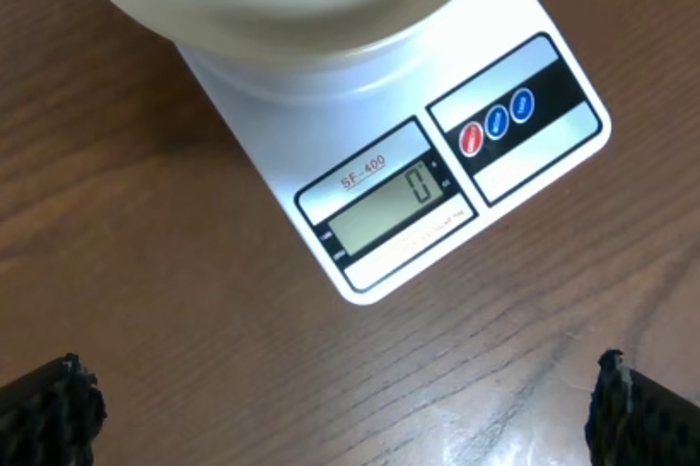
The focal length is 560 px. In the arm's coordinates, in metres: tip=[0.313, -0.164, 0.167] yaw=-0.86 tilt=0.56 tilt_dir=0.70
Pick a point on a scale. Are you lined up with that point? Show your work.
Scale: pixel (453, 122)
Going straight down, the gripper lands at: (343, 309)
Gap right in the image ≈ 0.050 m
Gap up in the image ≈ 0.087 m
Image right, in the arm's axes = (cos(yaw), sin(yaw)) = (cos(-0.86), sin(-0.86)) = (0.652, -0.758)
Image up, in the arm's axes = (-sin(yaw), cos(yaw)) = (0.758, 0.652)
Move = gap right * image right + gap up * image up = 0.050 * (0.652, -0.758) + 0.087 * (0.758, 0.652) = (0.099, 0.019) m
New position = tip + move = (0.313, -0.164) + (0.099, 0.019) = (0.412, -0.145) m
Distance to move = sqrt(0.099^2 + 0.019^2) = 0.101 m
Lined up (within 0.02 m)? 0.101 >= 0.02, so no
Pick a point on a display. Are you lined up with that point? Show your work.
Display: pixel (410, 192)
Going straight down, the gripper lands at: (343, 309)
Gap right in the image ≈ 0.030 m
Gap up in the image ≈ 0.055 m
Image right, in the arm's axes = (cos(yaw), sin(yaw)) = (cos(-0.86), sin(-0.86)) = (0.652, -0.758)
Image up, in the arm's axes = (-sin(yaw), cos(yaw)) = (0.758, 0.652)
Move = gap right * image right + gap up * image up = 0.030 * (0.652, -0.758) + 0.055 * (0.758, 0.652) = (0.061, 0.013) m
New position = tip + move = (0.313, -0.164) + (0.061, 0.013) = (0.374, -0.151) m
Distance to move = sqrt(0.061^2 + 0.013^2) = 0.062 m
Lined up (within 0.02 m)? 0.062 >= 0.02, so no
